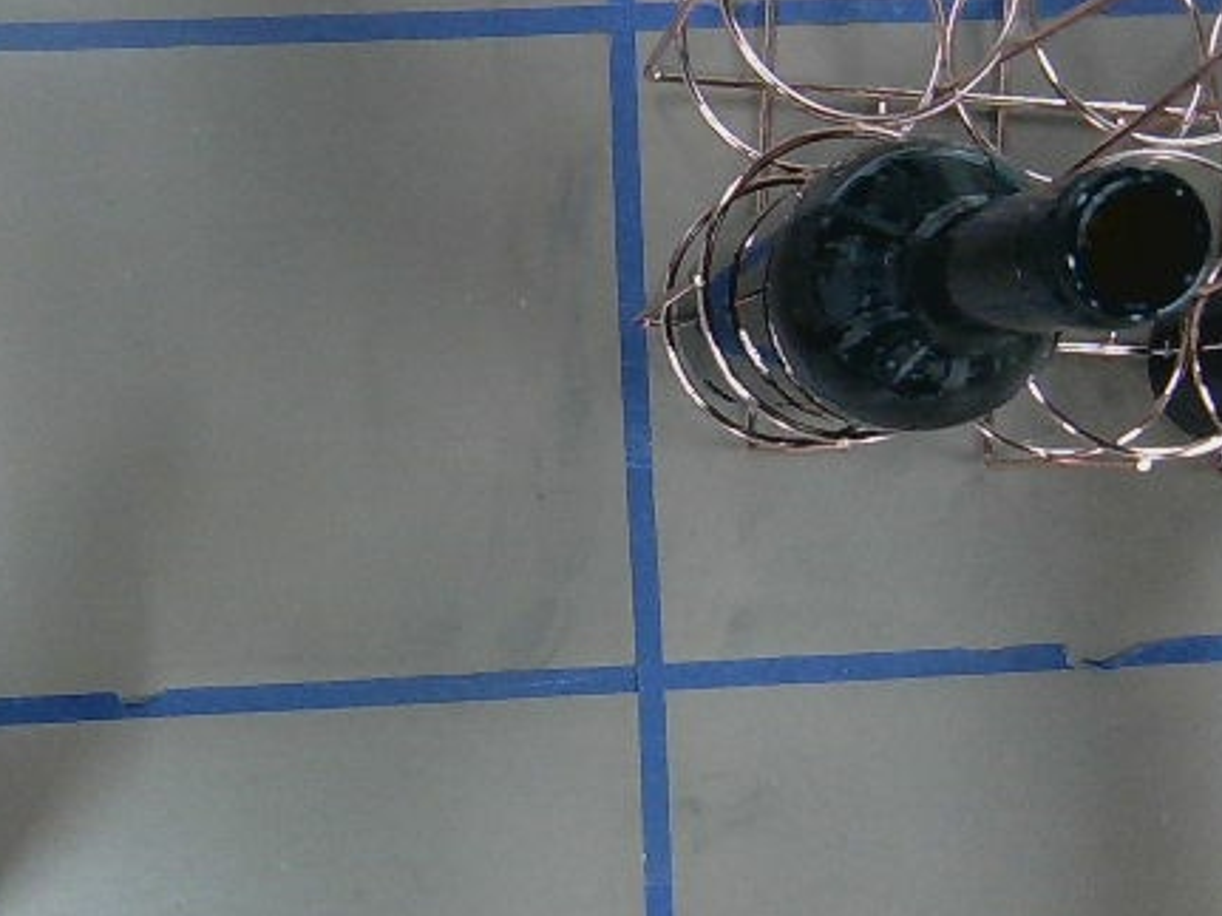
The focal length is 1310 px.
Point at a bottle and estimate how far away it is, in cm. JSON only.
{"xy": [922, 279], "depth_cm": 28.4}
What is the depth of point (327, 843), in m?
0.468
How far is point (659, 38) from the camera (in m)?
0.474
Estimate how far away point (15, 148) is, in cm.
46.3
